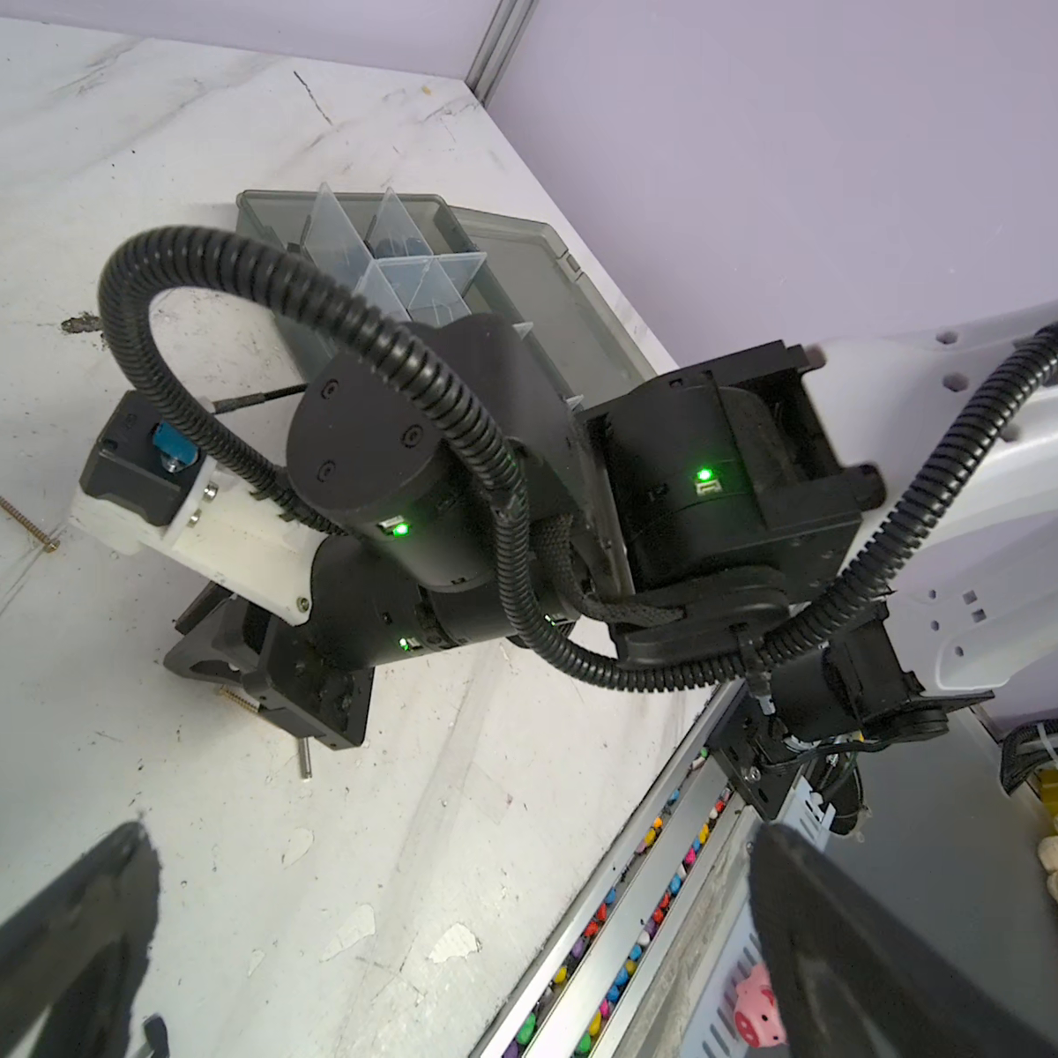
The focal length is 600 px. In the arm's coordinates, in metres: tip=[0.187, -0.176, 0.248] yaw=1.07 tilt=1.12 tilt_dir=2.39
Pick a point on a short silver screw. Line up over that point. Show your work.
Short silver screw: pixel (305, 759)
Going straight down, the gripper lands at: (215, 920)
Gap right in the image ~ 0.030 m
Gap up in the image ~ 0.068 m
Image right, in the arm's axes = (cos(yaw), sin(yaw)) = (cos(1.07), sin(1.07)) = (0.480, 0.877)
Image up, in the arm's axes = (-sin(yaw), cos(yaw)) = (-0.877, 0.480)
Move = gap right * image right + gap up * image up = 0.030 * (0.480, 0.877) + 0.068 * (-0.877, 0.480) = (-0.045, 0.059) m
New position = tip + move = (0.187, -0.176) + (-0.045, 0.059) = (0.142, -0.117) m
Distance to move = sqrt((-0.045)**2 + 0.059**2) = 0.074 m
Lined up to begin with (within 0.02 m)? 0.074 >= 0.02, so no
